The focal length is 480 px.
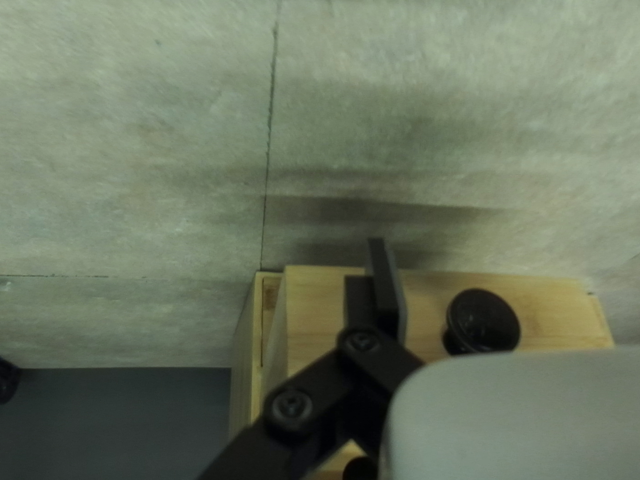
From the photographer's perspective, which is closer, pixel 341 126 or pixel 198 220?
pixel 341 126

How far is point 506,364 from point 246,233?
26.6cm

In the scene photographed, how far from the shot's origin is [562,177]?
288 mm

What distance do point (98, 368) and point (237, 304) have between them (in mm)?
328

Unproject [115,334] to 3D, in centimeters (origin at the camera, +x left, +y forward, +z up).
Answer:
(22.5, 52.3, -10.4)

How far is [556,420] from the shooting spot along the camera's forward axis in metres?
0.07

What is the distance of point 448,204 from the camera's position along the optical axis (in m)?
0.31

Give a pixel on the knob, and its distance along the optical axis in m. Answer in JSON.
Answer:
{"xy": [485, 320], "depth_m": 0.191}

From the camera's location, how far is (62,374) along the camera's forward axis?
2.129 feet

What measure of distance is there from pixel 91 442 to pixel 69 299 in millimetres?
304

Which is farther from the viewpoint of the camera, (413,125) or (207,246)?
(207,246)

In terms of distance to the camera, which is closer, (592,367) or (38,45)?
(592,367)

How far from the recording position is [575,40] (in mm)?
200

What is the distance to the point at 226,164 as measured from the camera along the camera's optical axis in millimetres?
263

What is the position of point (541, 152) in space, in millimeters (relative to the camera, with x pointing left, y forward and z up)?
(-124, 266, 49)

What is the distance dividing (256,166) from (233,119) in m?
0.04

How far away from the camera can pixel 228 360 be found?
25.05 inches

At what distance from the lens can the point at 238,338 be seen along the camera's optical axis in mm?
487
